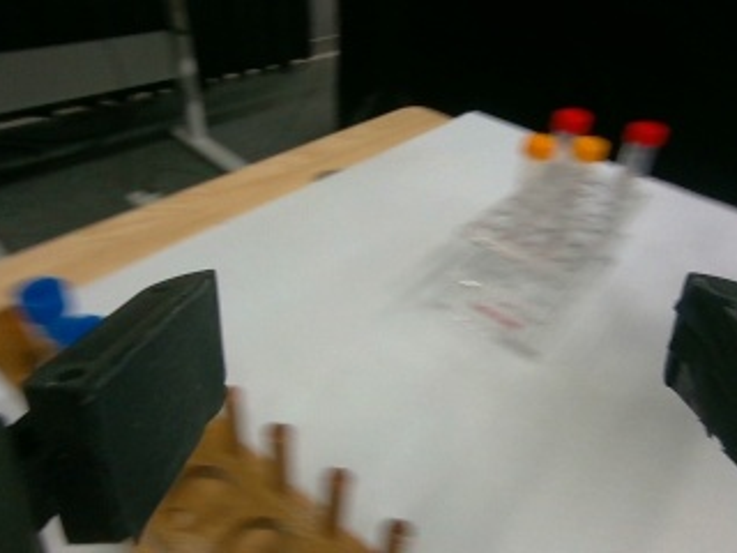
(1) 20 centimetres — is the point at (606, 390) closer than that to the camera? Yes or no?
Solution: no
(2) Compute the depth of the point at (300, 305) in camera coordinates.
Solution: 36.5 centimetres
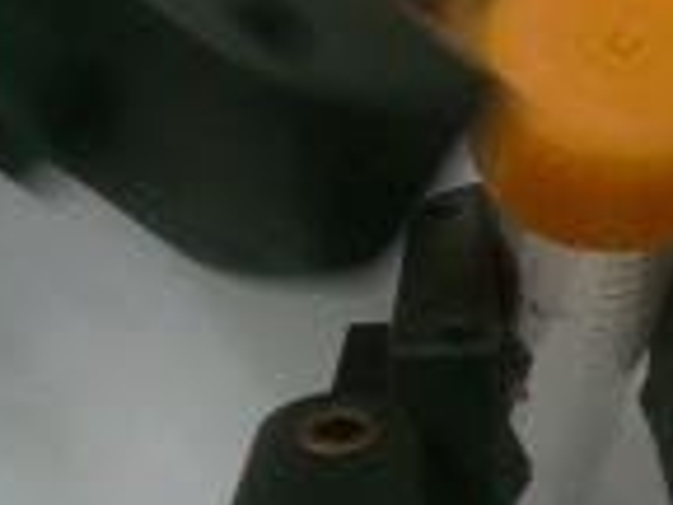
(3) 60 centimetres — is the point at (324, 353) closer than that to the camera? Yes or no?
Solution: yes
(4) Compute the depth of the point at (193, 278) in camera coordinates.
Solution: 24.9 centimetres
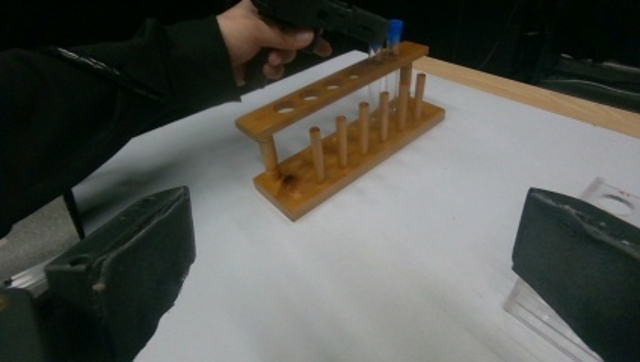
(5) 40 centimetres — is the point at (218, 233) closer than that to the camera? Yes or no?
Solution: yes
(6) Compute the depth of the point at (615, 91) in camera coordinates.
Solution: 154.8 centimetres
